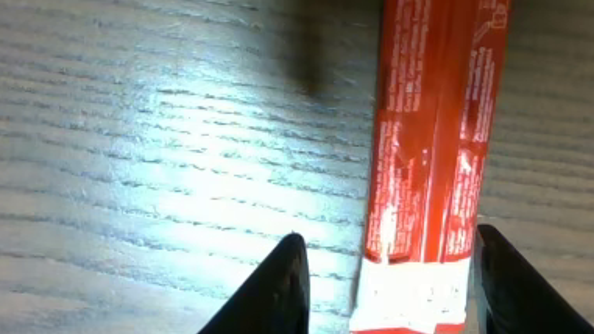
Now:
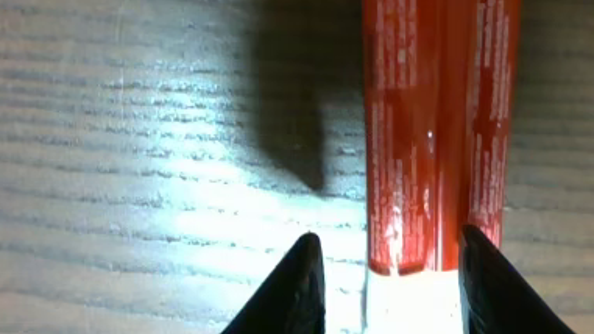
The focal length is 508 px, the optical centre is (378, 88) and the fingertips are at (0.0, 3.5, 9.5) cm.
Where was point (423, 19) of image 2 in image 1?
[428, 59]
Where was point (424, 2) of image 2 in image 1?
[431, 46]
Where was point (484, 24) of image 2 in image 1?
[475, 67]
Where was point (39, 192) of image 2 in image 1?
[90, 175]
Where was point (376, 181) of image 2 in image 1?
[378, 185]
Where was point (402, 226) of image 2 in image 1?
[396, 223]
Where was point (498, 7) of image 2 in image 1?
[486, 54]
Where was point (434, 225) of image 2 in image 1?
[421, 224]
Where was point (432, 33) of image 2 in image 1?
[434, 71]
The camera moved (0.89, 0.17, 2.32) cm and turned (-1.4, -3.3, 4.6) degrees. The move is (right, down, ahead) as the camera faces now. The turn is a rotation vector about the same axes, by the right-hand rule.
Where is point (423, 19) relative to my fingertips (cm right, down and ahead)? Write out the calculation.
Match in image 1: (428, 59)
Lens distortion: small
With the camera's turn undone = (428, 59) rotated by (1.4, 3.3, -4.6) degrees = (455, 41)
Disparity in x = 455 − 423 = 32 px
Pixels from centre = 455 − 378 = 77 px
Depth = (focal length × move right − pixels from centre × move ahead) ÷ disparity = (508 × 0.89 − 77 × 2.32) ÷ 32 = (452.12 − 178.64) ÷ 32 = 273.48 ÷ 32 = 8.5 cm
Right of the camera = (x − centre x) × depth ÷ focal length = (423 − 378) × 8.5 ÷ 508 = 0.8 cm
Down from the camera = (y − centre y) × depth ÷ focal length = (19 − 88) × 8.5 ÷ 508 = -1.2 cm
Offset = (right, down, depth) − fingertips = (0.8, -1.2, 8.5) − (0.0, 3.5, 9.5) = (0.8, -4.7, -1.0) cm
Would the fingertips close on that exact spot? no
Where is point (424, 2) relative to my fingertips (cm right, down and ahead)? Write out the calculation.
Match in image 1: (431, 46)
Lens distortion: small
With the camera's turn undone = (431, 46) rotated by (1.4, 3.3, -4.6) degrees = (457, 28)
Disparity in x = 457 − 424 = 33 px
Pixels from centre = 457 − 378 = 79 px
Depth = (focal length × move right − pixels from centre × move ahead) ÷ disparity = (508 × 0.89 − 79 × 2.32) ÷ 33 = (452.12 − 183.28) ÷ 33 = 268.84 ÷ 33 = 8.1 cm
Right of the camera = (x − centre x) × depth ÷ focal length = (424 − 378) × 8.1 ÷ 508 = 0.7 cm
Down from the camera = (y − centre y) × depth ÷ focal length = (2 − 88) × 8.1 ÷ 508 = -1.4 cm
Offset = (right, down, depth) − fingertips = (0.7, -1.4, 8.1) − (0.0, 3.5, 9.5) = (0.7, -4.9, -1.4) cm
Would the fingertips close on that exact spot? no
